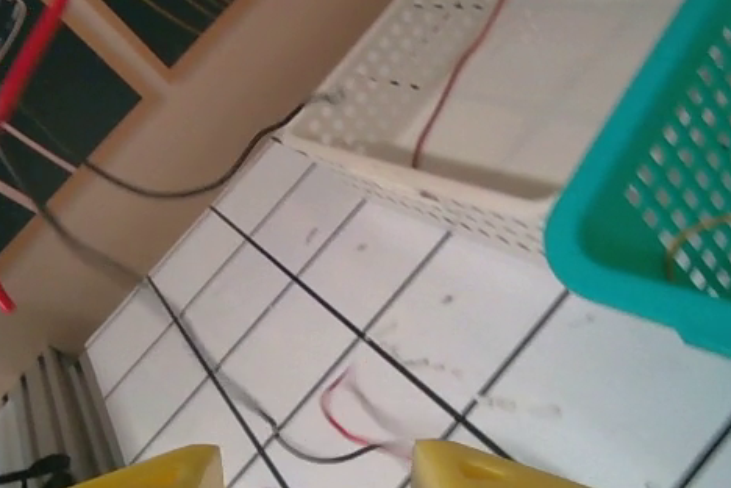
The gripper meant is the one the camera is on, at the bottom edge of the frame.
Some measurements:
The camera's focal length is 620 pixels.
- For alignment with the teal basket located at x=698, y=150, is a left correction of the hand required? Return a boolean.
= False
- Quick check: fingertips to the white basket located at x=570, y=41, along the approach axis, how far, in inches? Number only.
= 15.9
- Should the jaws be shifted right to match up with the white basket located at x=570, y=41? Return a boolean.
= True
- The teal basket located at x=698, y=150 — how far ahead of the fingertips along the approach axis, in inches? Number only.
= 6.8
